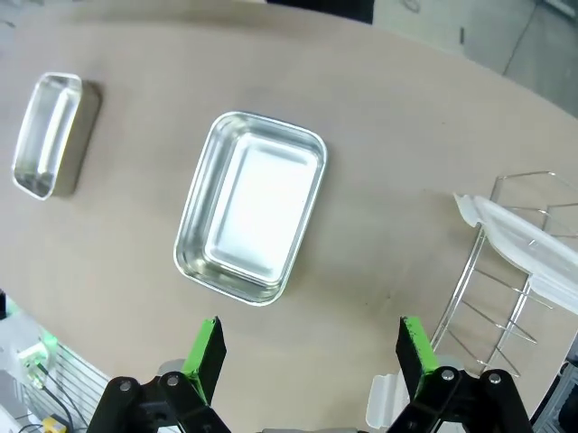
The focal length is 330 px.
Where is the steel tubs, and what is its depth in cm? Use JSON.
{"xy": [257, 203], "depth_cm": 37.2}
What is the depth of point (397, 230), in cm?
34.8
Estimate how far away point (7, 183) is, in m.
0.460
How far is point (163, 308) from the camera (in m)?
0.404
